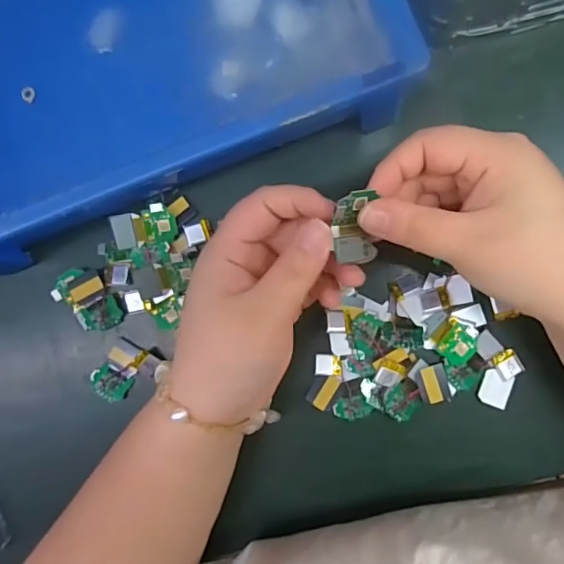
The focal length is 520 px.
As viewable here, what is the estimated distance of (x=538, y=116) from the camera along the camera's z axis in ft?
1.025

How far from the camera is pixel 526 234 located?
0.718 ft

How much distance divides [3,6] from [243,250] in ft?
0.829

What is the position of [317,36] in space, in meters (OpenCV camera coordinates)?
(0.023, -0.151, 0.314)

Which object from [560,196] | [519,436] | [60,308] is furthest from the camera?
[60,308]

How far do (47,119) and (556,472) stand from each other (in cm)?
38.7

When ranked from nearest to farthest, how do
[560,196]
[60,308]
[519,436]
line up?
[560,196], [519,436], [60,308]

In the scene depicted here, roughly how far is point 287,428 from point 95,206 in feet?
0.616

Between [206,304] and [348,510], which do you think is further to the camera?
[348,510]

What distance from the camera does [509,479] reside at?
1.030 feet

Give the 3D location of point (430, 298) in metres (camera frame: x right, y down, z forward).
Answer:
(0.092, 0.010, 0.312)

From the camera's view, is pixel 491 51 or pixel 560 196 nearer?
pixel 560 196

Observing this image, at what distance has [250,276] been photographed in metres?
0.262

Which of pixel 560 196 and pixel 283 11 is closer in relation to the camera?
pixel 560 196

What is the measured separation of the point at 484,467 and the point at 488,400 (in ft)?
0.140

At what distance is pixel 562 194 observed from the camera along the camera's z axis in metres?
0.225

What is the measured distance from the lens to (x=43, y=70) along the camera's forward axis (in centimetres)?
34.3

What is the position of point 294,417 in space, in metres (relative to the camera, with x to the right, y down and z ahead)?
(0.010, 0.085, 0.329)

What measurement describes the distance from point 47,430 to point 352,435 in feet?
0.681

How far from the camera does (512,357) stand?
311mm

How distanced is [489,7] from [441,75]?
49 mm

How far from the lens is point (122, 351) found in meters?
0.347

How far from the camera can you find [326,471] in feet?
1.070
